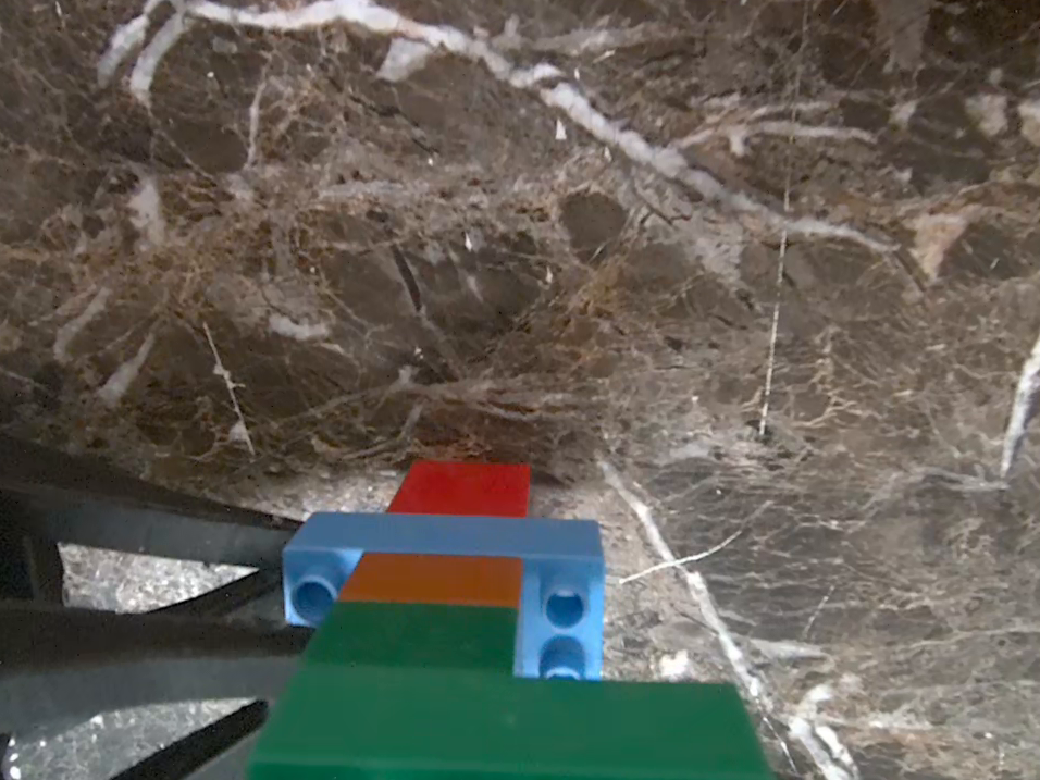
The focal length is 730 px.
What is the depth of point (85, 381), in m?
0.199
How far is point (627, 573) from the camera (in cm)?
20.5
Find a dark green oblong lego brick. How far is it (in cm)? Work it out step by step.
Pixel: (375, 634)
Opposite edges: (317, 632), (516, 642)
Size in pixels = sqrt((516 - 317)^2 + (642 - 632)^2) = 199 px
Real size: about 3.2 cm
Distance from the camera = focal length * real size / size in pixels = 730 * 3.2 / 199 = 11.7 cm
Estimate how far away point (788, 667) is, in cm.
20.9
